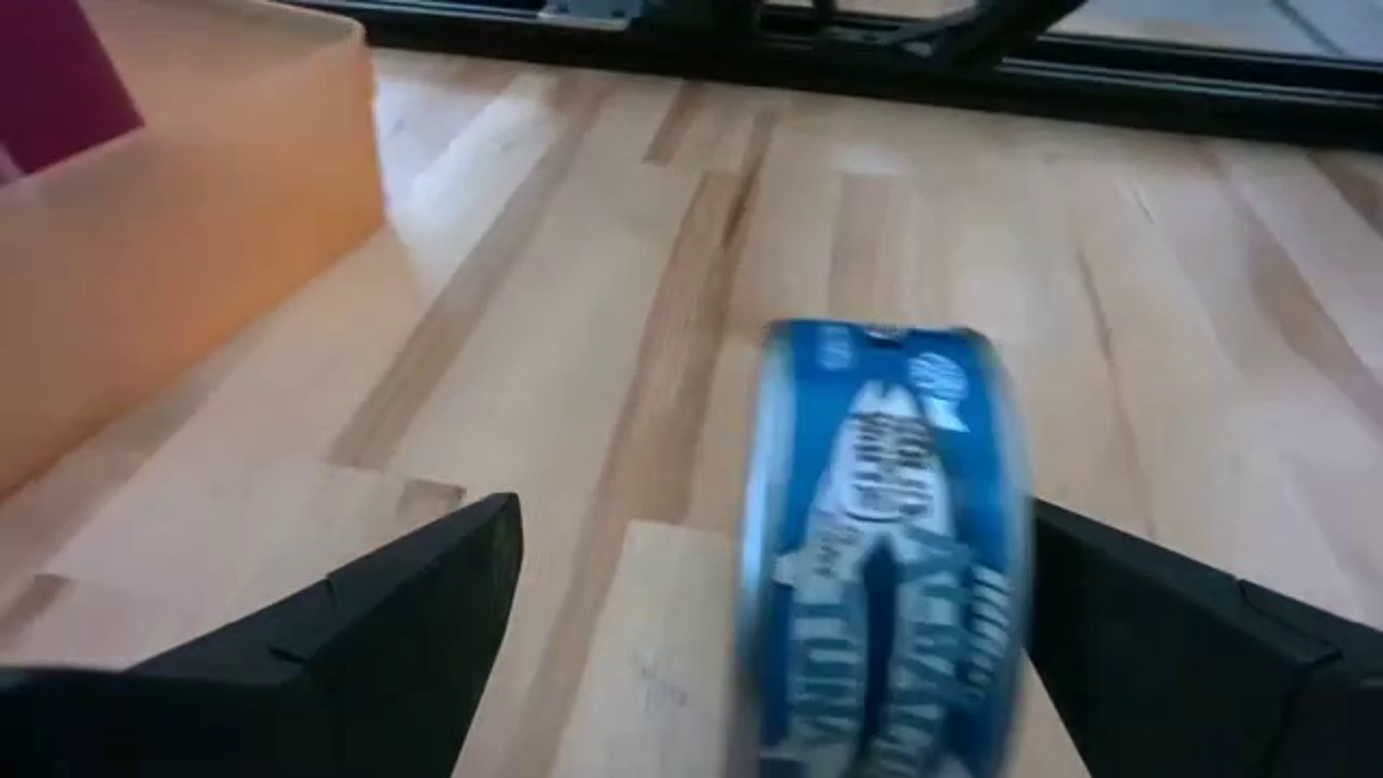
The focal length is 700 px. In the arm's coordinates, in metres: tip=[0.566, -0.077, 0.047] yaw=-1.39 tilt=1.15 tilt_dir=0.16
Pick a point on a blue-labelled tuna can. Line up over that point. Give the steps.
Blue-labelled tuna can: at (887, 539)
Spot straight below the gripper: (762, 517)
Gap right in the picture ~ 0.011 m
Gap up in the picture ~ -0.018 m
Picture right, in the arm's axes = (cos(yaw), sin(yaw)) = (cos(-1.39), sin(-1.39)) = (0.180, -0.984)
Picture up, in the arm's axes = (-sin(yaw), cos(yaw)) = (0.984, 0.180)
Move = gap right * picture right + gap up * picture up = 0.011 * (0.180, -0.984) + (-0.018) * (0.984, 0.180) = (-0.016, -0.014) m
Target = tip + move = (0.566, -0.077) + (-0.016, -0.014) = (0.550, -0.091) m
Distance to move = sqrt((-0.016)**2 + (-0.014)**2) = 0.021 m
Lined up before the move (within 0.02 m)? 0.021 >= 0.02, so no
